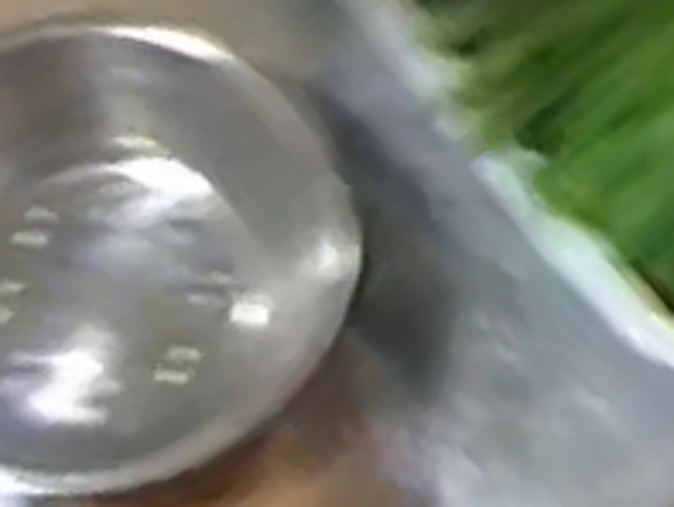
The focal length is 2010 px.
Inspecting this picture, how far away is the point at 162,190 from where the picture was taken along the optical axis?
0.688m

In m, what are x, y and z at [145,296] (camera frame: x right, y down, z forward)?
(-0.064, 0.014, 0.692)

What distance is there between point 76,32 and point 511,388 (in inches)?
7.62

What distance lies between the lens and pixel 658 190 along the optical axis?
2.089 ft

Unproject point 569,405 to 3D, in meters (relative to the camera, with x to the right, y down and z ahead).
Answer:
(0.082, 0.054, 0.706)

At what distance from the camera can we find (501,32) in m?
0.649

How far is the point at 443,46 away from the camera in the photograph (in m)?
0.660

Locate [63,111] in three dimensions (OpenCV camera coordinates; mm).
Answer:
(-91, -48, 687)

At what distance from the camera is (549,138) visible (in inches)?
25.18

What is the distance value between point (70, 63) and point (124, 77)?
0.019m

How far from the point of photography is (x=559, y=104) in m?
0.640

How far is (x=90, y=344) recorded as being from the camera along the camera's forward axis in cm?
69.9

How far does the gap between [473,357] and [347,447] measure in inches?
2.87

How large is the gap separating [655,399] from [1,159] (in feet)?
0.790

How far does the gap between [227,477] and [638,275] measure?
0.506ft

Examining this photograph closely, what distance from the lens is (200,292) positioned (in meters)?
0.685

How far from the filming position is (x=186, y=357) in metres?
0.686

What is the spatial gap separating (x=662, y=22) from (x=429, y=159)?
0.179 meters
